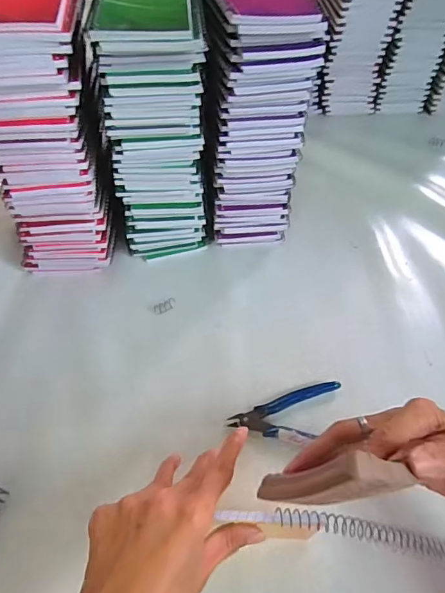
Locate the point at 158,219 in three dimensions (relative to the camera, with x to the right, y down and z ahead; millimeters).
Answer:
(-76, -92, 533)

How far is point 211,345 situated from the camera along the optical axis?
1.618ft

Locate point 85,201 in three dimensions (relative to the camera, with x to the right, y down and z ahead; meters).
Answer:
(-0.143, -0.099, 0.473)

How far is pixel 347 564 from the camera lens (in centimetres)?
36.9

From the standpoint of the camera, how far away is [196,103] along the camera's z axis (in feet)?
1.356

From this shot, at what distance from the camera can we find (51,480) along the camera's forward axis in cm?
41.1

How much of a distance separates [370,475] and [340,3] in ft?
2.241

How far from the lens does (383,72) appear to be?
2.423 ft

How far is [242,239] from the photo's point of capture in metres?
0.595

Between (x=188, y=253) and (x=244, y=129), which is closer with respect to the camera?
(x=244, y=129)

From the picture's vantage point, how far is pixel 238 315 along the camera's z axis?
0.517 metres

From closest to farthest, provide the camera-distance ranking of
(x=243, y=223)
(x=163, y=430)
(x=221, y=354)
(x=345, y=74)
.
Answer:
(x=163, y=430), (x=221, y=354), (x=243, y=223), (x=345, y=74)

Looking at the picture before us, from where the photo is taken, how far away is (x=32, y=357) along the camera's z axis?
18.99 inches

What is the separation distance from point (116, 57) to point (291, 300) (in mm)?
311

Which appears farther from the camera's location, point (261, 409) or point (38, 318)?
point (38, 318)

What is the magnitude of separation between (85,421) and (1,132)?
284mm

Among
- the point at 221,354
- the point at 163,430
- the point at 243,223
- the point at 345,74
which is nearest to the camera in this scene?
the point at 163,430

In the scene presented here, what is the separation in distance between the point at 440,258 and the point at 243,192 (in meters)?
0.277

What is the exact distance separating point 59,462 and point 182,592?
0.650 ft

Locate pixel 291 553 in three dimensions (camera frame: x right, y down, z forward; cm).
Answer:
(5.7, 21.1, 37.7)

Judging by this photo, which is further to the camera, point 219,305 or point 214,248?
point 214,248

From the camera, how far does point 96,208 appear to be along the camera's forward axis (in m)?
0.496

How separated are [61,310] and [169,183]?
0.192 meters
